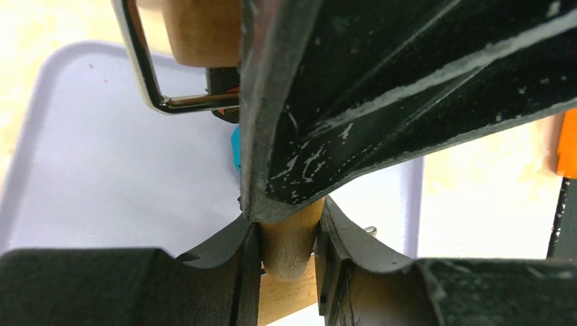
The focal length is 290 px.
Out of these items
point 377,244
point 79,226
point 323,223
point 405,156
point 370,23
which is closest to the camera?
point 370,23

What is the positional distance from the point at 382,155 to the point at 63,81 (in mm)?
256

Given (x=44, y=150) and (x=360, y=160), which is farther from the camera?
(x=44, y=150)

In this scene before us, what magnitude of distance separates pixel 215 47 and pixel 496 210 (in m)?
0.316

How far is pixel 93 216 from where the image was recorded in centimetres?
21.1

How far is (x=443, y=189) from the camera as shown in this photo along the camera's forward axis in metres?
0.274

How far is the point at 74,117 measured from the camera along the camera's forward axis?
21.8 centimetres

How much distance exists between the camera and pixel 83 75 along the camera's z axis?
0.223 meters

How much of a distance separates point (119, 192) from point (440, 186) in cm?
27.3

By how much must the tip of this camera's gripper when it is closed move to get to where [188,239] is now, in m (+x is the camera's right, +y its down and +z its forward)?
(-0.079, 0.038, 0.072)

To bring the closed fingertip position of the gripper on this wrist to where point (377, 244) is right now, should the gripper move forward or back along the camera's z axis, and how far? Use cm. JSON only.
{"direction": "back", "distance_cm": 6.0}

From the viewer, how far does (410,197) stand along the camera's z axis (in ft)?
0.865

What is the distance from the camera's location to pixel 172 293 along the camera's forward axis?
0.033 meters

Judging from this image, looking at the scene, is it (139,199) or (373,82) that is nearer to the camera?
(373,82)

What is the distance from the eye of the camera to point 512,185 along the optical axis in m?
0.291

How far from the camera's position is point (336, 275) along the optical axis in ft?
0.266

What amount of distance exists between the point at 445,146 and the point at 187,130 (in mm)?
210

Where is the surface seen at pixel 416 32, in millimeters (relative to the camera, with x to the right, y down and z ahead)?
(17, -18, 39)

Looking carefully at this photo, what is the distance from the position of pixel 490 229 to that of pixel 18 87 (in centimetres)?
41.4

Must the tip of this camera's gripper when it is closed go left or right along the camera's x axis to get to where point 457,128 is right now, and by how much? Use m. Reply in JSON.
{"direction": "right", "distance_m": 0.031}

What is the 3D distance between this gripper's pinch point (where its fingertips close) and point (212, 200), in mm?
102

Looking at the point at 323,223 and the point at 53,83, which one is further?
the point at 53,83

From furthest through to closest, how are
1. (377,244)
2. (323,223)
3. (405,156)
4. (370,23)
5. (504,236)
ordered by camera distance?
(504,236) > (323,223) > (377,244) > (405,156) > (370,23)

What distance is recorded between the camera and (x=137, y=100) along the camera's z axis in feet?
0.750

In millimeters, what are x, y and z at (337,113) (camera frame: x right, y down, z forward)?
(7, -8, 48)

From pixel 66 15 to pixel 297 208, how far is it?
0.875ft

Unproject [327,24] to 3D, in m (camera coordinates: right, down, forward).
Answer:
(0.004, -0.016, 0.034)
